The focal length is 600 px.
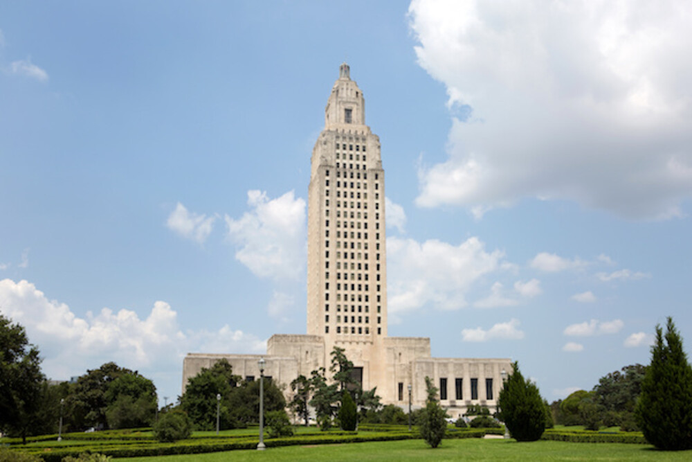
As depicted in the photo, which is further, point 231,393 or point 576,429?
point 231,393

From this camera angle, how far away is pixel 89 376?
74.9 metres

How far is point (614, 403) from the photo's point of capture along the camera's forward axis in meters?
59.2

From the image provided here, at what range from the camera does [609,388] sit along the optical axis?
62.4 meters

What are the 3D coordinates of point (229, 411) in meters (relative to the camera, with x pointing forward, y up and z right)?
(64.75, -19.44, -12.55)

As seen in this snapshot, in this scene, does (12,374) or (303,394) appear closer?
(12,374)

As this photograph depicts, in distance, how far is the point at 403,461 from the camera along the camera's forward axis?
73.4 feet

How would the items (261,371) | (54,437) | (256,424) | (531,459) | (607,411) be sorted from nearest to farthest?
(531,459)
(261,371)
(54,437)
(607,411)
(256,424)

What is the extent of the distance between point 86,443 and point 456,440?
21.4 meters

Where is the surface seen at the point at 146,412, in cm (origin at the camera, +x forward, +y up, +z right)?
(6644, -2002, -2205)

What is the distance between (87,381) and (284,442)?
5063 centimetres

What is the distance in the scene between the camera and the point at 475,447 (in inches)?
1142

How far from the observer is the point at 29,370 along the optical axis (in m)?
37.7

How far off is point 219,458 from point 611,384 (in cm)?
4955

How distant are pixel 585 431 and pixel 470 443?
8.99 m

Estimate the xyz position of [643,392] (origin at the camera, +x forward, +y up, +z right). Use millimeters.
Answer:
(24031, -6440, 11872)

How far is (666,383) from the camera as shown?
77.1 ft

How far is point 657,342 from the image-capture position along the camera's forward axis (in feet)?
80.4

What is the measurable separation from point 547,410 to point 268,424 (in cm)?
2609

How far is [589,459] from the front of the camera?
65.9ft

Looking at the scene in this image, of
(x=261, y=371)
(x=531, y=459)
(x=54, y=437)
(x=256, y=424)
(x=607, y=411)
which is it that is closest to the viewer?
(x=531, y=459)

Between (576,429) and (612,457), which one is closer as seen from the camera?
(612,457)

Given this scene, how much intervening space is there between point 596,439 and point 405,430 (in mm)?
15552
